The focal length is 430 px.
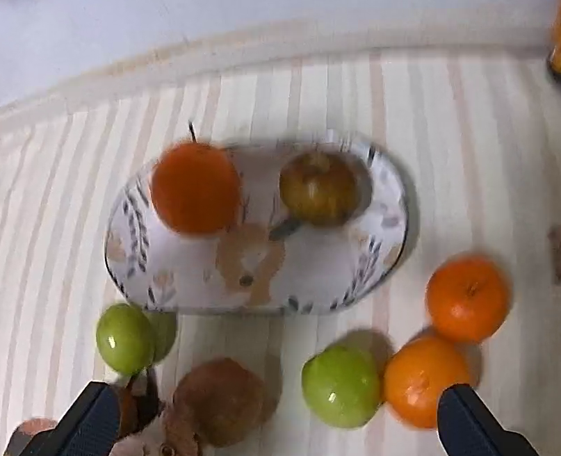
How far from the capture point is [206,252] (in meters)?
0.38

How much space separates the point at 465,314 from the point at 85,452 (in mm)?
252

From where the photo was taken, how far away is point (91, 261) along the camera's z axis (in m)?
0.43

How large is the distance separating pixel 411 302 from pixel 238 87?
29.6 cm

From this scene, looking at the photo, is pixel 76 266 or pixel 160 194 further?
pixel 76 266

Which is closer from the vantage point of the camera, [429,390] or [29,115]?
[429,390]

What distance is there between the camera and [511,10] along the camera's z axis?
0.35 meters

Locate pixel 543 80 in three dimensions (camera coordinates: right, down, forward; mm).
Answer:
(270, -159, 367)

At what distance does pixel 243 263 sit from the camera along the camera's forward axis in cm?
36.9

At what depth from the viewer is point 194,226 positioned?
1.139 feet

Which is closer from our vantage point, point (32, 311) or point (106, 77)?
point (32, 311)

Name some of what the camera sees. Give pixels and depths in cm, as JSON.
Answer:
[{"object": "brown fruit", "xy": [220, 400], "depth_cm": 28.2}, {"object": "brownish apple", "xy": [319, 187], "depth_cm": 31.5}, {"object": "green apple", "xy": [126, 338], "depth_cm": 33.0}, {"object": "flower-patterned oval plate", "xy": [392, 242], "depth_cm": 32.5}]

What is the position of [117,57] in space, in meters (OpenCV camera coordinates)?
(-0.195, -0.210, 0.466)

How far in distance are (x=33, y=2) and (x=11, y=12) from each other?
35 mm

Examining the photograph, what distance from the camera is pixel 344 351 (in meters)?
0.28

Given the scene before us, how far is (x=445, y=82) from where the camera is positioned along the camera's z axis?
395mm

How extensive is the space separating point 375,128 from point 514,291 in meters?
0.20

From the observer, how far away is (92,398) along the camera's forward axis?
0.305 ft
